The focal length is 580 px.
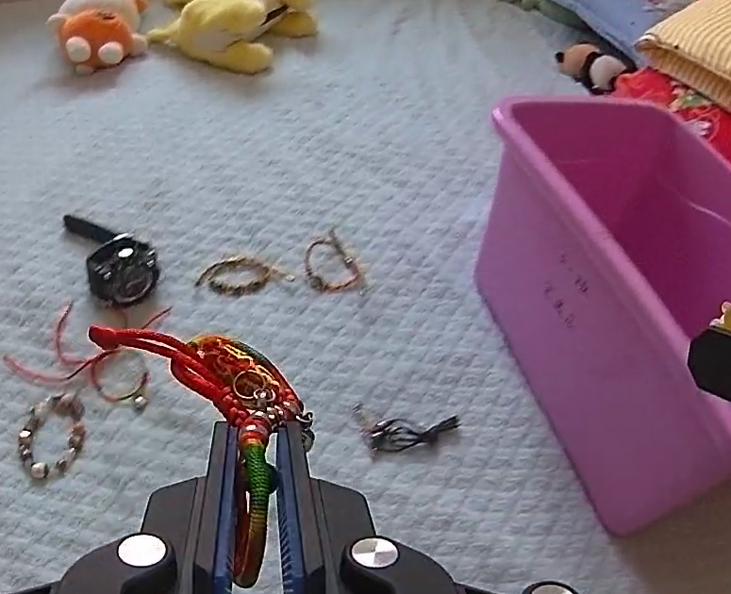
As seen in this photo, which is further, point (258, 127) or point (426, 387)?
point (258, 127)

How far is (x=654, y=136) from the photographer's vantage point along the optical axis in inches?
21.30

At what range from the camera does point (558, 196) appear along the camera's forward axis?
0.389 m

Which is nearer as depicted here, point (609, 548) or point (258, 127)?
point (609, 548)

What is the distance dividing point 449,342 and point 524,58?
26.80 inches

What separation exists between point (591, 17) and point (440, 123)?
509 millimetres

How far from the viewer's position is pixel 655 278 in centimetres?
59.2

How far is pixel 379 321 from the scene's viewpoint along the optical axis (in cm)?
52.8

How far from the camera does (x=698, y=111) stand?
0.572 m

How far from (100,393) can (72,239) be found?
19.0 centimetres

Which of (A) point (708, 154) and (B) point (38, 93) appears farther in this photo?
(B) point (38, 93)

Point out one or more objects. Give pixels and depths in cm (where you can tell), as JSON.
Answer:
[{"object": "black cord pendant", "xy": [404, 433]}, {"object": "beaded bracelet", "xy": [52, 439]}, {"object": "black watch", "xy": [121, 268], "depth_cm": 46.9}, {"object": "red braided charm", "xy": [234, 371], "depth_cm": 13.5}]

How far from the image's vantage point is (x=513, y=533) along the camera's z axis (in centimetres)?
41.1

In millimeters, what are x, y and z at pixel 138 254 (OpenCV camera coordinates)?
(-198, -38, 478)

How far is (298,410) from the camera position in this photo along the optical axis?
0.130 m

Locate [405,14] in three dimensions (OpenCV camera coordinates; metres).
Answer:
(0.093, -0.532, 1.008)

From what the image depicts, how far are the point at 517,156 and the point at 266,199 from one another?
0.944 ft

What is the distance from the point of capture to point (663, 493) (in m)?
0.351
